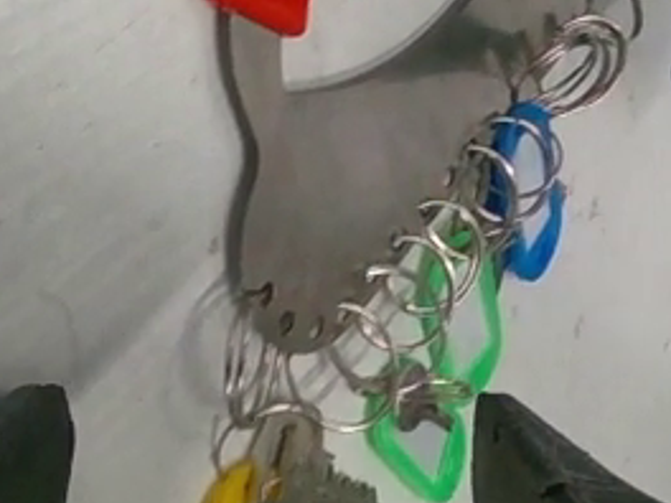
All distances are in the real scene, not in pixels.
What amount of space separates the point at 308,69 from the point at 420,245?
54 mm

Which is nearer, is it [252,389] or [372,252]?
[252,389]

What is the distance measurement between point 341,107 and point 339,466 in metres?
0.073

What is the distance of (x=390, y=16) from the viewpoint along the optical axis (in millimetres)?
204

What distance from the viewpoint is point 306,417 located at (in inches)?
8.11

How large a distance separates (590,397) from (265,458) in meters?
0.166

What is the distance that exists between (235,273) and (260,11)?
0.043 m

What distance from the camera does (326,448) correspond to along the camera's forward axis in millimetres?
215

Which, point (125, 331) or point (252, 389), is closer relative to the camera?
point (125, 331)

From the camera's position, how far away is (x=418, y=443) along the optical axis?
0.244 m

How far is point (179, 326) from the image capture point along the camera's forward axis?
0.171m

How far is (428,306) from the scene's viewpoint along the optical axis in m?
0.234

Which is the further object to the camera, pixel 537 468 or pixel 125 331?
pixel 125 331

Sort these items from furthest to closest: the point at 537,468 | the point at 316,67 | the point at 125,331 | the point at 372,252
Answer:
the point at 372,252
the point at 316,67
the point at 125,331
the point at 537,468

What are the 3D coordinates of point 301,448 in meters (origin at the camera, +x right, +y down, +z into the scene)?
(-0.006, 0.037, 0.204)

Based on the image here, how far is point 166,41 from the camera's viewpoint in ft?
0.516

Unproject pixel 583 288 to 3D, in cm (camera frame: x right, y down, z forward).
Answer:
(6.9, 1.1, 31.1)

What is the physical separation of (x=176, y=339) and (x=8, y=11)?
5.9 centimetres

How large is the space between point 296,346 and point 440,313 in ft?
0.171

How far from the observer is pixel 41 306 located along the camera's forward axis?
14.7cm

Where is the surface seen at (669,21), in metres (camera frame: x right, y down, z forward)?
(0.098, -0.067, 0.327)

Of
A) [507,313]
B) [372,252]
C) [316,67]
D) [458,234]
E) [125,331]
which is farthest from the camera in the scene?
[507,313]

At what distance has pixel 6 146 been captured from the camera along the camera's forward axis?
0.137m
